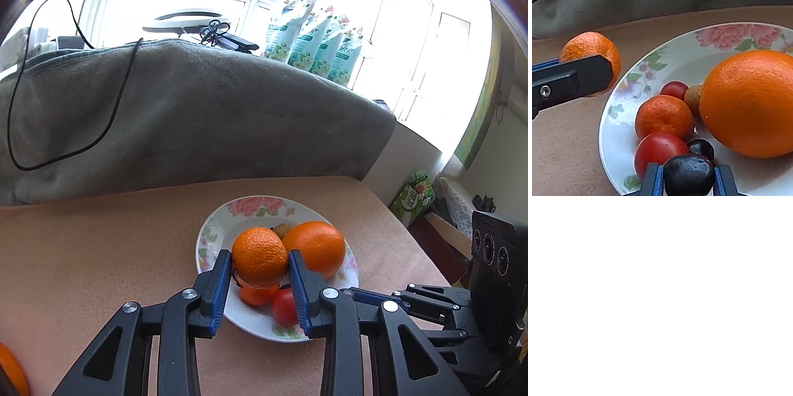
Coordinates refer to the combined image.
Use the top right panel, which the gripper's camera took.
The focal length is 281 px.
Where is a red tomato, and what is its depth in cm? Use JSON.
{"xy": [658, 151], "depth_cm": 15.6}
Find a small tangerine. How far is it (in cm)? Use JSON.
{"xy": [665, 117], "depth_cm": 18.2}
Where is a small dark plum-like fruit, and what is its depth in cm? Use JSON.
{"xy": [688, 185], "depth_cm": 11.2}
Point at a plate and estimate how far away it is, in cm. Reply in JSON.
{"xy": [683, 56], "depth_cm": 24.6}
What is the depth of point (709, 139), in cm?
19.8
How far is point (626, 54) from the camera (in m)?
0.309
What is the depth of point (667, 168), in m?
0.118
